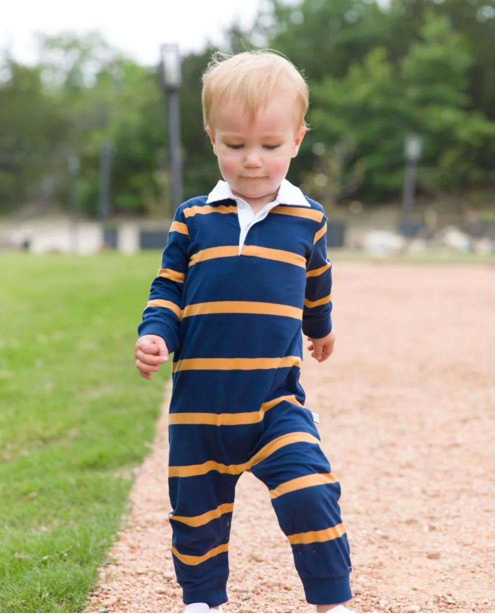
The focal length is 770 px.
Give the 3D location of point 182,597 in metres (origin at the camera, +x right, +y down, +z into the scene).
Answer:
(-0.20, 0.88, 2.35)

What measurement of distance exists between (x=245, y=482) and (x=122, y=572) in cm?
109

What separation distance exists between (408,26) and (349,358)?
128ft

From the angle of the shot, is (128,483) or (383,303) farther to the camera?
(383,303)

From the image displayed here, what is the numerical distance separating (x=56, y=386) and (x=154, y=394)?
2.35ft

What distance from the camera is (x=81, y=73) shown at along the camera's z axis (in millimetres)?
71062

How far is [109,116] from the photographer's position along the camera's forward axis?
5131 cm

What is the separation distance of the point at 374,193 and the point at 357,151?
92.6 inches

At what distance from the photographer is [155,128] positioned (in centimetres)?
4347

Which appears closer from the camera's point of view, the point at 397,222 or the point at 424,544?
the point at 424,544

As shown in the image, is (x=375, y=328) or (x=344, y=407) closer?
(x=344, y=407)

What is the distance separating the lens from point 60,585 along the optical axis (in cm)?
247

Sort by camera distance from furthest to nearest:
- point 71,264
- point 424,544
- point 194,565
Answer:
point 71,264 > point 424,544 > point 194,565

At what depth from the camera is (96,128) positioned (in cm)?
5094

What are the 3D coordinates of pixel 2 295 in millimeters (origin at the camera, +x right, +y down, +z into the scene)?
(-3233, -149, 10188)

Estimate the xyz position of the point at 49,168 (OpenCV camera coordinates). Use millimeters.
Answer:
(-12403, -8649, 48250)

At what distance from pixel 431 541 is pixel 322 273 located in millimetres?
1357

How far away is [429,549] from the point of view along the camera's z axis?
113 inches

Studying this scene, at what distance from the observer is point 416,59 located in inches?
1414

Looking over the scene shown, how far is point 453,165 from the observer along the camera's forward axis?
35.3 meters

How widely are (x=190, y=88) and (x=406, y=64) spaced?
11251 millimetres

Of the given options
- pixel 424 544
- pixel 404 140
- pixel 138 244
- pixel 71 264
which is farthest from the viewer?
pixel 404 140

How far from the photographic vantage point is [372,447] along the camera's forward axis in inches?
164
